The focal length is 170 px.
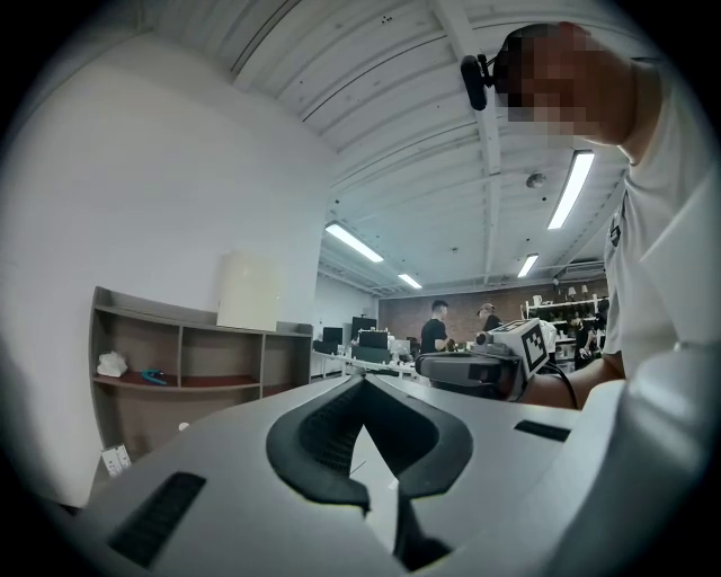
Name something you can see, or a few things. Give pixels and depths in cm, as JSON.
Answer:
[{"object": "pale board", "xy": [248, 292], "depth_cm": 62.6}]

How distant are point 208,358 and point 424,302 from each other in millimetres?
5397

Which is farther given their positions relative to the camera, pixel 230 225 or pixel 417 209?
pixel 417 209

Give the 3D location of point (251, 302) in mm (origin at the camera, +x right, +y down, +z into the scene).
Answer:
(-453, 54, 631)

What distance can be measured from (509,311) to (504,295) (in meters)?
0.52

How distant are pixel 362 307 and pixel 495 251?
155.09 inches

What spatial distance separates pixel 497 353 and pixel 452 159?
6.727 feet

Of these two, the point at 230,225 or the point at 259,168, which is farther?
the point at 259,168

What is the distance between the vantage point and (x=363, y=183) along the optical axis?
5.997 ft

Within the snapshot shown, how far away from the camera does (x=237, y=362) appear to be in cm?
61.6

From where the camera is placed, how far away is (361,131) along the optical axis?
1.22 meters

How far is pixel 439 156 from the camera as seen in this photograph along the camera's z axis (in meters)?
1.40

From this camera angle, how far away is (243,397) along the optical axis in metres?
0.60

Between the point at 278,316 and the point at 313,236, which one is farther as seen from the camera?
the point at 313,236

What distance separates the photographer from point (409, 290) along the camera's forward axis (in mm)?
5320

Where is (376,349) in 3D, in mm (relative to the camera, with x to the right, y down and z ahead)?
(250, 998, 2709)

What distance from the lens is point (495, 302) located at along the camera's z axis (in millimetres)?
4420

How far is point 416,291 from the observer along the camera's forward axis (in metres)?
5.32
